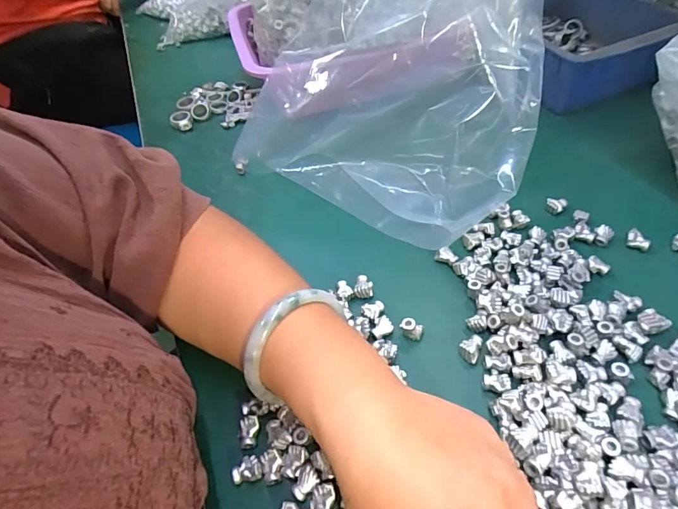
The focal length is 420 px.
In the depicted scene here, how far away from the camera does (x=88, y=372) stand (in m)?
0.18

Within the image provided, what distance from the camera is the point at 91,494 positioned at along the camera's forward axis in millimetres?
157

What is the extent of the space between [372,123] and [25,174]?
0.945ft

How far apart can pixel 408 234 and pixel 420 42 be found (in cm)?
21.0

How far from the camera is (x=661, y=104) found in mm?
394

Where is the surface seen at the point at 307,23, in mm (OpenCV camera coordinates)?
(-31, -234, 413)

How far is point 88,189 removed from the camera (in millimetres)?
234

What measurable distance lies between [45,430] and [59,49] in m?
1.02

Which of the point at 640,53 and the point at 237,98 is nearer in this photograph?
the point at 640,53

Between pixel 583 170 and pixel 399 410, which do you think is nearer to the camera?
pixel 399 410

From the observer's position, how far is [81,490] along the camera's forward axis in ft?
0.51

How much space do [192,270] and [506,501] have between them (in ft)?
0.64

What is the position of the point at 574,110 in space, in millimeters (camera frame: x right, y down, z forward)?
(276, -169, 469)

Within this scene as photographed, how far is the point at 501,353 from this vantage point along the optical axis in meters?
0.28

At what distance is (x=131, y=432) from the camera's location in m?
0.18

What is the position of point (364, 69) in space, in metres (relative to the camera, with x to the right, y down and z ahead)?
(0.029, -0.206, 0.454)

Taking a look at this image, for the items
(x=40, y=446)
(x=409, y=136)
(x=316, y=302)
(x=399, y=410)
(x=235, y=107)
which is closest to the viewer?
(x=40, y=446)

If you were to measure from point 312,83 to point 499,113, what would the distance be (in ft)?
0.58

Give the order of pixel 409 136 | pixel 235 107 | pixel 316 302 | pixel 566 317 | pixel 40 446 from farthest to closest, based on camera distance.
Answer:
pixel 235 107 → pixel 409 136 → pixel 566 317 → pixel 316 302 → pixel 40 446

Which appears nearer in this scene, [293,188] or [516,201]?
[516,201]

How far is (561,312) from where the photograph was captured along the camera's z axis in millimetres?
294

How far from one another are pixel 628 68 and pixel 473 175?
0.742 ft

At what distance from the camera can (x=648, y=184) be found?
1.253 feet
